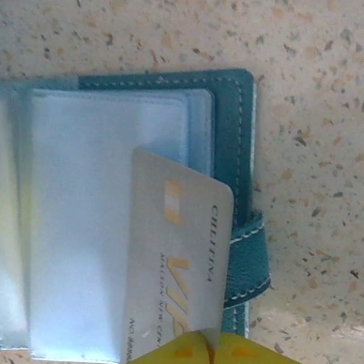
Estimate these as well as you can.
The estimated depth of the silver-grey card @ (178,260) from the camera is 10cm.
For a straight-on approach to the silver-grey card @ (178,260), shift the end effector 1cm left and 2cm up.
